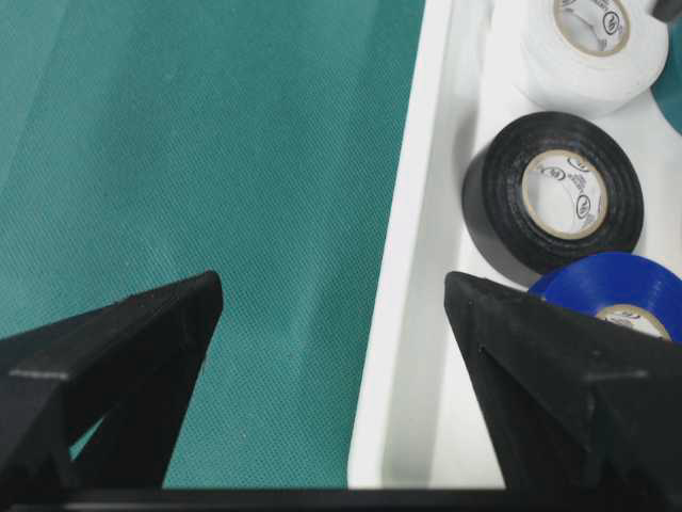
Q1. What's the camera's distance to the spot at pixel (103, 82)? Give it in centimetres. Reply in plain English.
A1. The distance from the camera to the spot at pixel (103, 82) is 26.2 centimetres.

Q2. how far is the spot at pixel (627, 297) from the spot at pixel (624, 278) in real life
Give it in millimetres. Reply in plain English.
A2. Straight-line distance, the spot at pixel (624, 278) to the spot at pixel (627, 297): 7 millimetres.

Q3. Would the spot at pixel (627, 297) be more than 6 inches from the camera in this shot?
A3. yes

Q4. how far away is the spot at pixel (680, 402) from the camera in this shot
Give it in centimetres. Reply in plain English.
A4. In this image, the depth of the spot at pixel (680, 402) is roughly 8.0 centimetres.

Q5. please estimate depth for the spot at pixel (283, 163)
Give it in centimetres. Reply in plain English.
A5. Seen from the camera, the spot at pixel (283, 163) lies at a depth of 27.1 centimetres.

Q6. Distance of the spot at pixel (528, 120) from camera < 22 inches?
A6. yes

